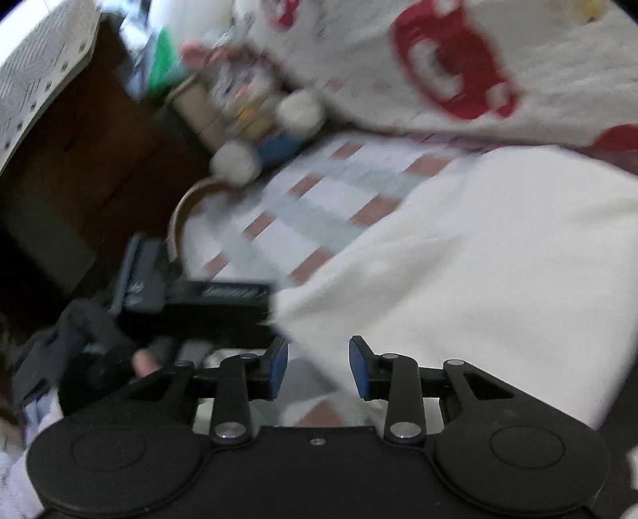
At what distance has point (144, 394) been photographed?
0.240 feet

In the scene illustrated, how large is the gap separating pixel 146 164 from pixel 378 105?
544mm

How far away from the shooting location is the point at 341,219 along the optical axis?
48.7 centimetres

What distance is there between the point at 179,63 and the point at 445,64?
731mm

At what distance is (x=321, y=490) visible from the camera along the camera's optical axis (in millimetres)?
42

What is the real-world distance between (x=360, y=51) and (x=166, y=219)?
58.8 centimetres

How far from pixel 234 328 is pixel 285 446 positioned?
0.183m

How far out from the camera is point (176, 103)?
715mm

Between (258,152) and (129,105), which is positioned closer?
(129,105)

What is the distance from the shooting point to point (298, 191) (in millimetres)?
630

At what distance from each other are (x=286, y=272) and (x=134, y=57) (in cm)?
85.2

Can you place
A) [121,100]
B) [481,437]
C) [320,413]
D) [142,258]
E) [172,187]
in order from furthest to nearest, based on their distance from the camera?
[172,187]
[121,100]
[320,413]
[142,258]
[481,437]

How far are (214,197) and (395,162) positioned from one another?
0.432m

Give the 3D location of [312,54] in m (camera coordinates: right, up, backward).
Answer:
(-0.015, 0.548, -0.591)

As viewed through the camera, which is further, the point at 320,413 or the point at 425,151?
the point at 425,151

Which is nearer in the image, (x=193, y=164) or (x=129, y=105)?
(x=129, y=105)

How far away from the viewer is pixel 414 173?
0.478 meters

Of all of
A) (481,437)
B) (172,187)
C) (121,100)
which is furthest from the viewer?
(172,187)

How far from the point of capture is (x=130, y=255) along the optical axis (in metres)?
0.223

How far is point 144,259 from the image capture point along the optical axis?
0.228 metres

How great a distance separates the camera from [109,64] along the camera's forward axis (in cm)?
40.2

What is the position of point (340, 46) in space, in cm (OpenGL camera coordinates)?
(4.7, 49.3, -50.2)

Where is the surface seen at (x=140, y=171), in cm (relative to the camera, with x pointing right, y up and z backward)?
(-41.5, 24.4, -57.6)
